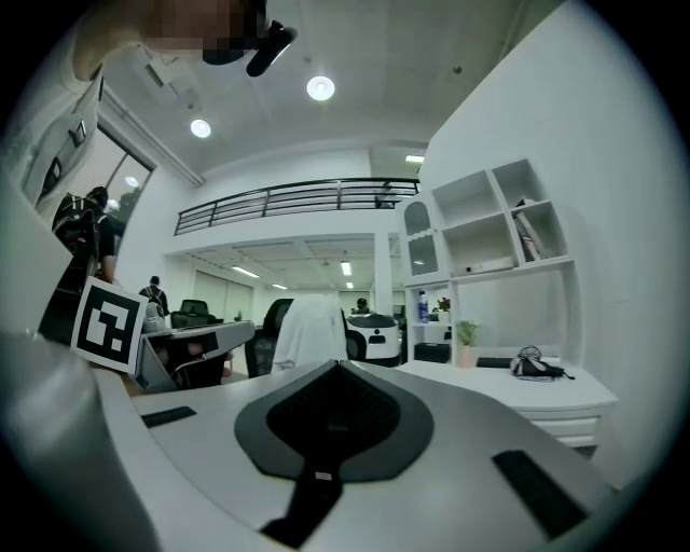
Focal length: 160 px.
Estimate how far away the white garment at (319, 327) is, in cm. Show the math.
True size ≈ 25.1 cm
Edges: (279, 335), (342, 324)
Apparent size = √((342 − 279)² + (335 − 324)²) = 64 px
Depth = focal length × true size ÷ apparent size = 160 × 25.1 ÷ 64 = 62.8 cm
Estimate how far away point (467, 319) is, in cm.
76.1
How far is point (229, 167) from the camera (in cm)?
313.9
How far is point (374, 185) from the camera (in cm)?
286.9
